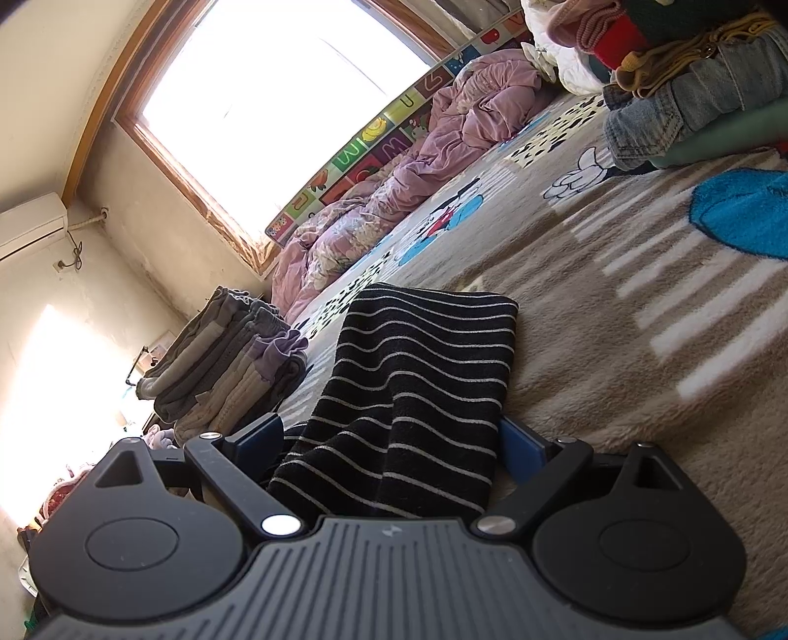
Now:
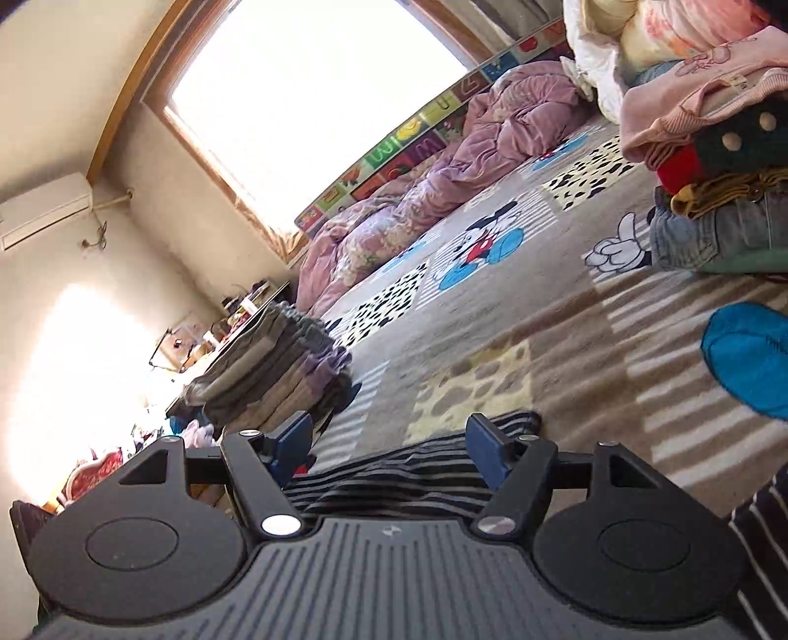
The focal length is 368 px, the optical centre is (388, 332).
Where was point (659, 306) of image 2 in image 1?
[629, 204]
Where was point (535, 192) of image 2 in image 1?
[497, 165]
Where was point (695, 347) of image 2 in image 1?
[681, 224]
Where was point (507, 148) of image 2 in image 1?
[472, 137]
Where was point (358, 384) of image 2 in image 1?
[311, 366]
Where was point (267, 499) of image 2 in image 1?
on the gripper
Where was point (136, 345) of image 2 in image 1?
[112, 365]
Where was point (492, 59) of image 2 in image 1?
[454, 54]
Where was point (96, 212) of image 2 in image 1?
[71, 233]
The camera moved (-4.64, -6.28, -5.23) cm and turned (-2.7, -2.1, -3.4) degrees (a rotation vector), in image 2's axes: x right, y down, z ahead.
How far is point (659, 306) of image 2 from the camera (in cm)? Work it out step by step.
Same point in image 1: (629, 204)
Lens distortion: too large to triangulate
Depth by eye ≈ 23.6 cm
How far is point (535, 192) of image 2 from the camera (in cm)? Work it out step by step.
Same point in image 1: (497, 165)
Lens distortion: too large to triangulate
Depth by eye ≈ 73.8 cm
